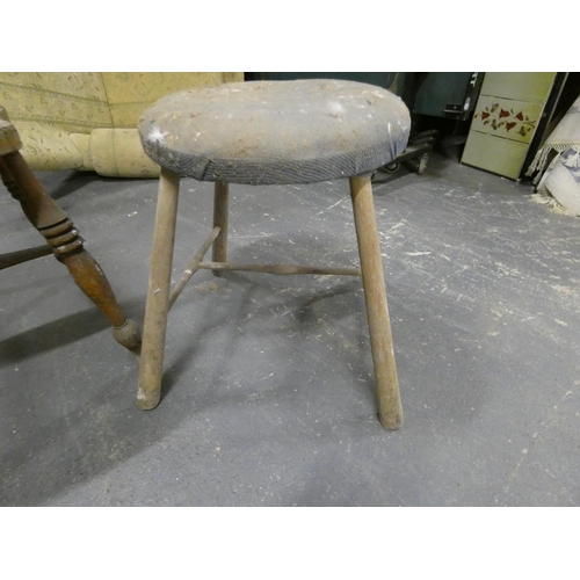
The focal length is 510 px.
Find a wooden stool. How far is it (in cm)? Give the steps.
Pixel: (273, 157)
Edge pixels: (151, 407), (297, 80)
Span in pixels = sqrt((297 - 151)**2 + (407 - 80)**2) = 358 px
Physical span ~ 49.0 cm
Distance from the camera = focal length * physical span / span in pixels = 510 * 49.0 / 358 = 69.8 cm
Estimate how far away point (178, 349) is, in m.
0.988
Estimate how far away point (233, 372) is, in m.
0.940
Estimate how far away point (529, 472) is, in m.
0.793
